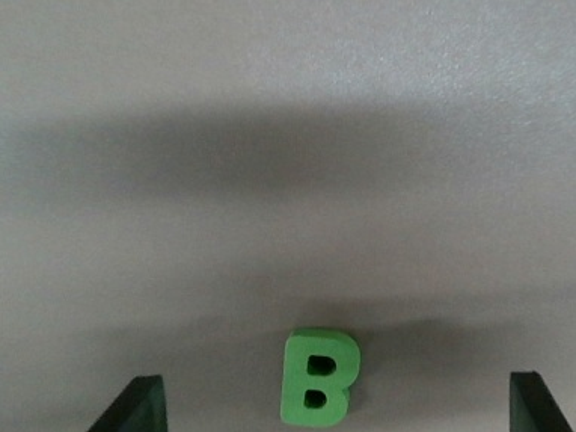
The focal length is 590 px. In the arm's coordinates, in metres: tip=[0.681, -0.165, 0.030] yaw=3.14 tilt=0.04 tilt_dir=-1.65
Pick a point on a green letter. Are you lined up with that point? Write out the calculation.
Green letter: pixel (321, 357)
Spot straight below the gripper: (343, 345)
Gap right in the picture ≈ -0.007 m
Gap up in the picture ≈ -0.006 m
Picture right, in the arm's axes = (cos(yaw), sin(yaw)) = (cos(3.14), sin(3.14)) = (-1.000, 0.002)
Picture up, in the arm's axes = (-sin(yaw), cos(yaw)) = (-0.002, -1.000)
Move = gap right × picture right + gap up × picture up = -0.007 × (-1.000, 0.002) + (-0.006) × (-0.002, -1.000) = (0.007, 0.006) m
Target = tip + move = (0.681, -0.165) + (0.007, 0.006) = (0.688, -0.159) m
Length of the move = √(0.007² + 0.006²) = 0.009 m
Lined up (within 0.02 m)? 0.009 < 0.02, so yes
